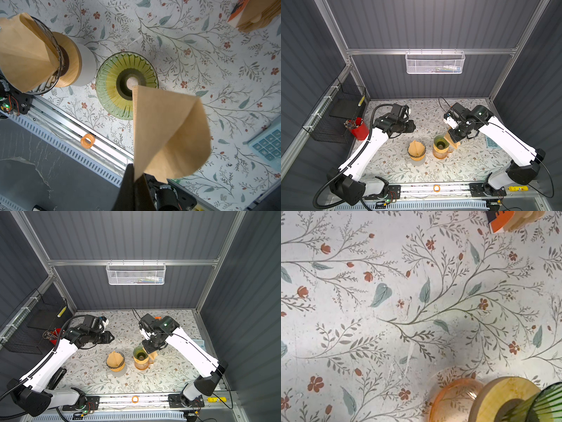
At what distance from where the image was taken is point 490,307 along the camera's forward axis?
0.417m

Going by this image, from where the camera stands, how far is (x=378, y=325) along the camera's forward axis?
0.336m

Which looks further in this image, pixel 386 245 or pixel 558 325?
pixel 558 325

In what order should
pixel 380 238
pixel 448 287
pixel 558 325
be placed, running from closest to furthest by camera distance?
pixel 380 238 < pixel 448 287 < pixel 558 325

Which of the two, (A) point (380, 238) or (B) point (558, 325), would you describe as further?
(B) point (558, 325)

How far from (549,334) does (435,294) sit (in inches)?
7.99

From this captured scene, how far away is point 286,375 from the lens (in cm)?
28.1

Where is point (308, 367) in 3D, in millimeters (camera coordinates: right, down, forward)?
(-122, 51, 292)

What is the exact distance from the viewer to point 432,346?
36.6 centimetres

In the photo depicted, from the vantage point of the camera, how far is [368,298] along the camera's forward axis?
335mm

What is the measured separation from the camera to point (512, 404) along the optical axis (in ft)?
0.934

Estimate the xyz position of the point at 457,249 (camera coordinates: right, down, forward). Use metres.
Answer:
(0.045, -0.084, 0.404)

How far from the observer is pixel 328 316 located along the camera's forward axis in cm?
31.0

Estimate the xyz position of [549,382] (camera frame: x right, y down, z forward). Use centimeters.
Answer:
(18.9, 9.4, 45.1)

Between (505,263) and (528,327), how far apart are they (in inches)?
3.75

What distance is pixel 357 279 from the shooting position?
331 mm

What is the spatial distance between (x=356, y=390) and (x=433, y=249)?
19.5 cm

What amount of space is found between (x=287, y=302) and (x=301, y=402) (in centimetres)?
10.0

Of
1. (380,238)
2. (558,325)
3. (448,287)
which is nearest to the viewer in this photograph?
(380,238)

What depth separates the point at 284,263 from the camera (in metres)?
0.295

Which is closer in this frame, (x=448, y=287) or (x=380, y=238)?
(x=380, y=238)

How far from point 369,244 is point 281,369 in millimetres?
168

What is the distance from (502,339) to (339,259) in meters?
0.245
